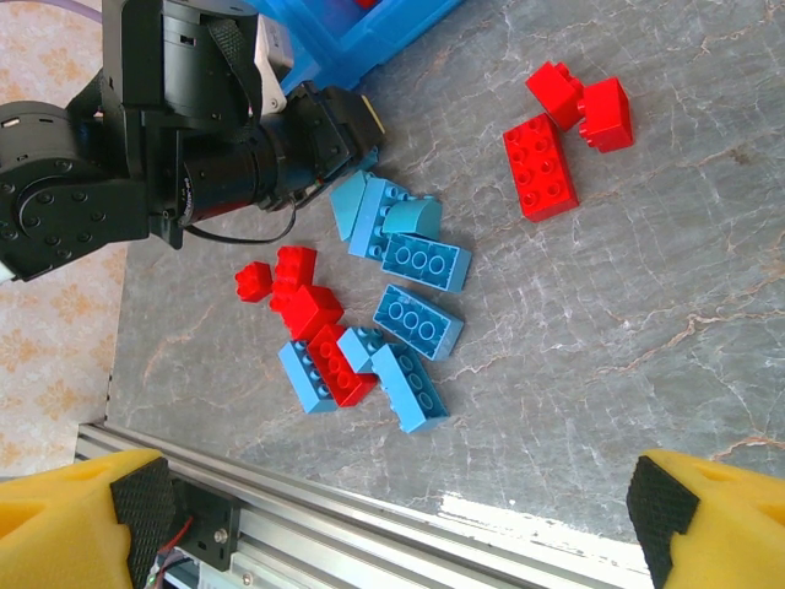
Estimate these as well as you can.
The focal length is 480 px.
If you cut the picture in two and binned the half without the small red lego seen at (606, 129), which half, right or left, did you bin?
left
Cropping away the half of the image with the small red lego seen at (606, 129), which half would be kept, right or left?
left
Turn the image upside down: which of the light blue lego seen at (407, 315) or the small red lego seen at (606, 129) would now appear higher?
the light blue lego
